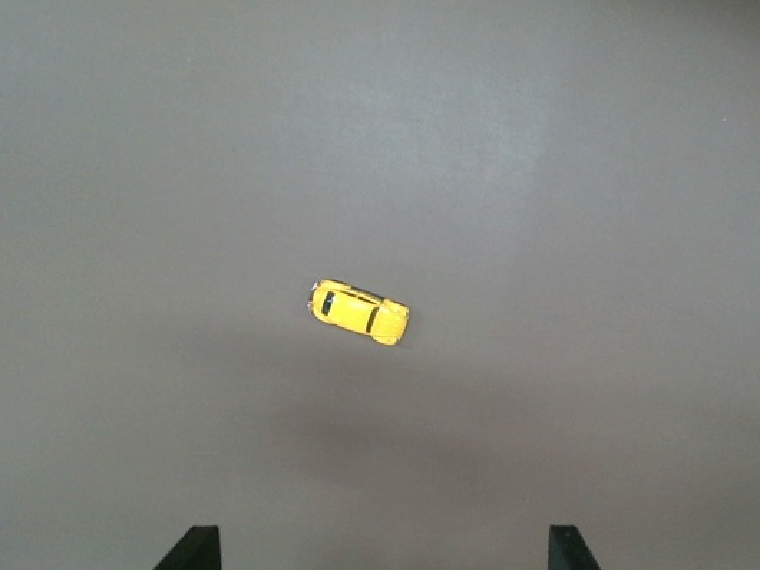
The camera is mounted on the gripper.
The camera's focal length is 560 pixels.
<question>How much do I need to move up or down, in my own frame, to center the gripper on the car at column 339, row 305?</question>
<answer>4.7 centimeters up</answer>
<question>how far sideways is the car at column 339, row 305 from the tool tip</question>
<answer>7.8 centimeters left</answer>
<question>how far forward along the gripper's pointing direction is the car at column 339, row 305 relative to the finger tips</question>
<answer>approx. 43.0 centimeters</answer>
